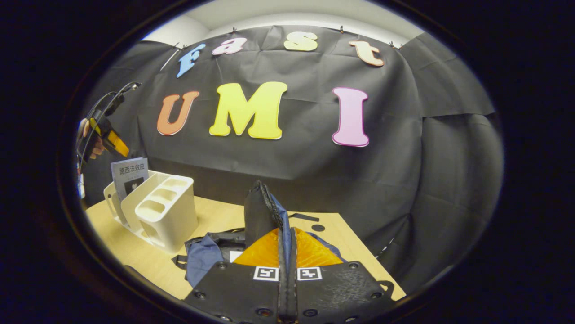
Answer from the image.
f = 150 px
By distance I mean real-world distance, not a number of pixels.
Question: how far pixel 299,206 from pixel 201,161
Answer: About 52.5 centimeters

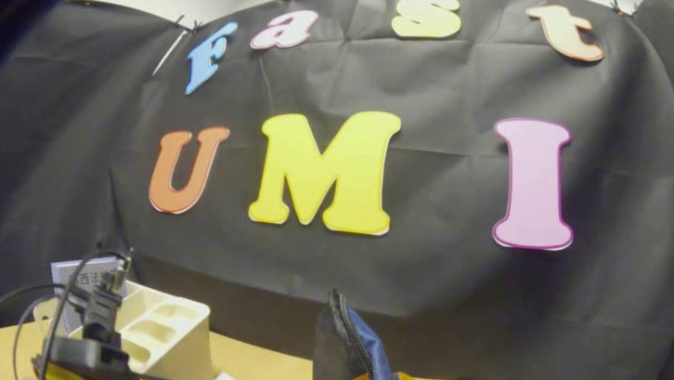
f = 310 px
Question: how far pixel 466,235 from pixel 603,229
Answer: About 29.3 centimeters

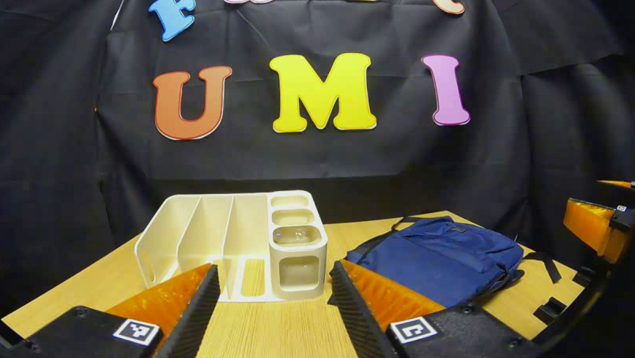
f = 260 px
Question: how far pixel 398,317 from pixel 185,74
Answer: About 97.6 centimeters

